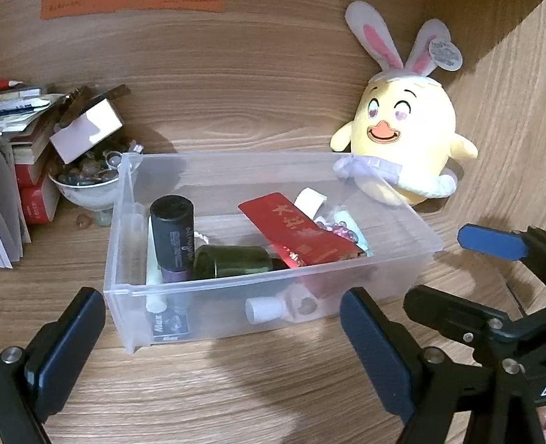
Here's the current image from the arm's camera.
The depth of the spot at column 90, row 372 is 17 cm.
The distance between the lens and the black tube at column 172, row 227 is 17 cm.
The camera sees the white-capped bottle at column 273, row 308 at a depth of 21 cm.
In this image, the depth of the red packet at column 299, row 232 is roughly 29 cm.
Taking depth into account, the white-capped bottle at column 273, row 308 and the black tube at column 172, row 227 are 9 cm apart.
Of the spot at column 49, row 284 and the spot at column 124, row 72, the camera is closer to the spot at column 49, row 284.
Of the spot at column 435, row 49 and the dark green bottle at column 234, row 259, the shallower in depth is the dark green bottle at column 234, row 259.
